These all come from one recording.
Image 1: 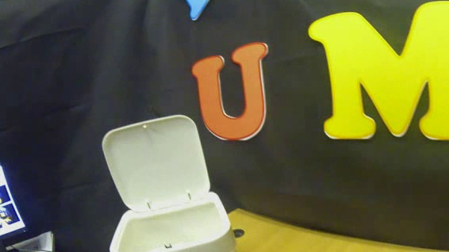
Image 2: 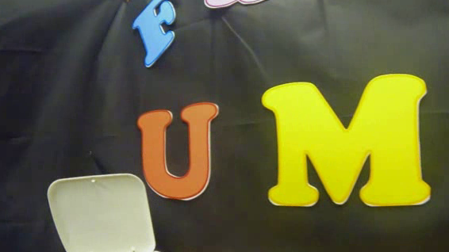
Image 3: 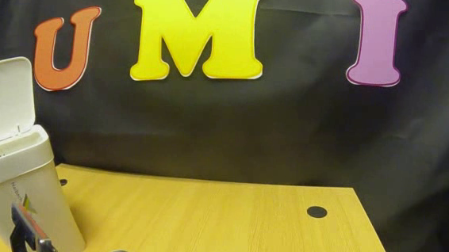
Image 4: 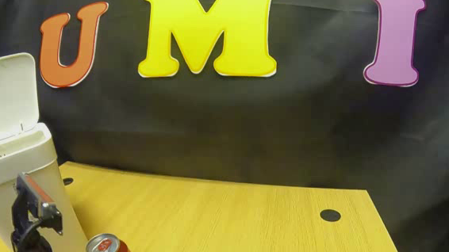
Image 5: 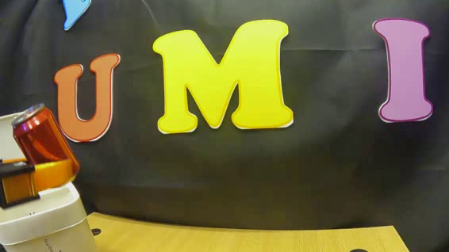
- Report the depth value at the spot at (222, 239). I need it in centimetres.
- Somewhere near 65.3 centimeters.
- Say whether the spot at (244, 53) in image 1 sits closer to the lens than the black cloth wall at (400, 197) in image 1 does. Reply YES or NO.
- NO
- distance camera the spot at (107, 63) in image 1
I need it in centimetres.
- Depth: 94.9 centimeters.
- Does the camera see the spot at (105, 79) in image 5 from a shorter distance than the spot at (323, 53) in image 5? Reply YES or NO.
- NO
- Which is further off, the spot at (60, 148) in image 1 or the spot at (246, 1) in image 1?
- It's the spot at (60, 148) in image 1.
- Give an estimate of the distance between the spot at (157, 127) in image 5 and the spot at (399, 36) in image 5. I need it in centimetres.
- About 66.7 centimeters apart.
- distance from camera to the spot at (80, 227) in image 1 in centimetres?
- It's roughly 102.4 centimeters from the lens.
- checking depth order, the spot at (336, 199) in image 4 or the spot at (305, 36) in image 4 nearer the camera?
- Closer: the spot at (305, 36) in image 4
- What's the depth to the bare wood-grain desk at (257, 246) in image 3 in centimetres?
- Maybe 48.2 centimeters.
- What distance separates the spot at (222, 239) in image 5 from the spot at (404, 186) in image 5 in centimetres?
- ~53.3 centimeters
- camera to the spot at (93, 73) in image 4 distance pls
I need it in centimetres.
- 67.0 centimeters or so.
